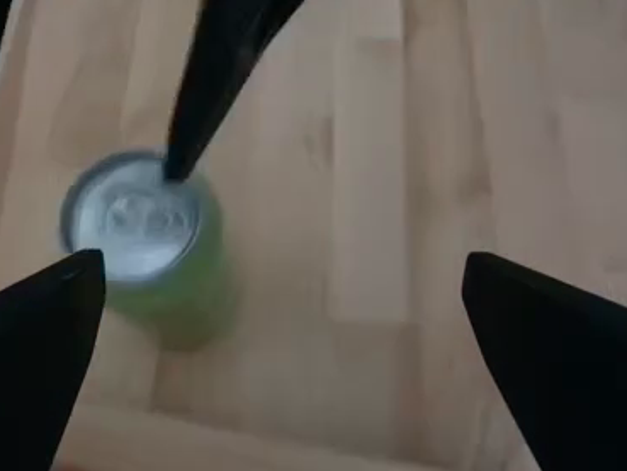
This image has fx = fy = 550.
[request] Say whether the can at 140,218 is less than 4.8 centimetres from the pincer tips.
[reply] No.
